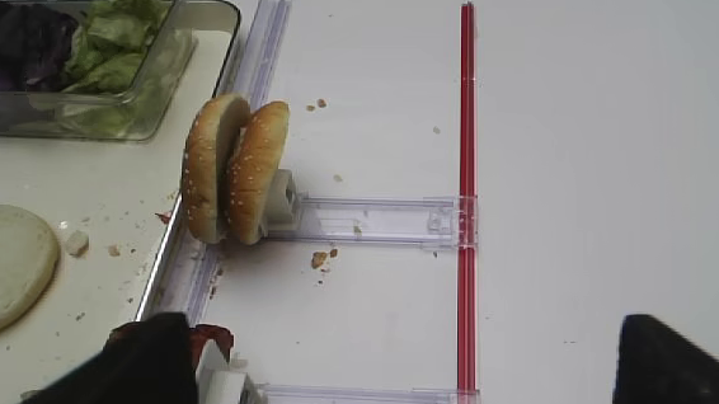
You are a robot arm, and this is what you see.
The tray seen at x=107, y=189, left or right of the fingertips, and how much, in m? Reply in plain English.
The left/right displacement of the tray seen at x=107, y=189 relative to the tool tip is 0.205m to the left.
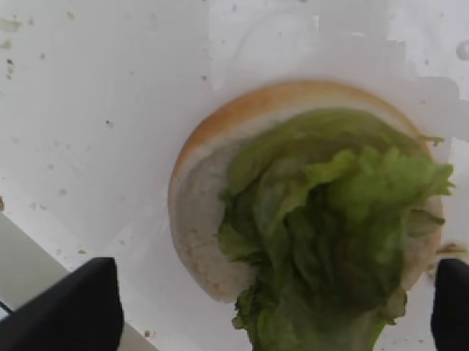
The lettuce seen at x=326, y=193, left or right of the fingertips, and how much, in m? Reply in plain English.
The left/right displacement of the lettuce seen at x=326, y=193 relative to the tool tip is 0.012m to the right.
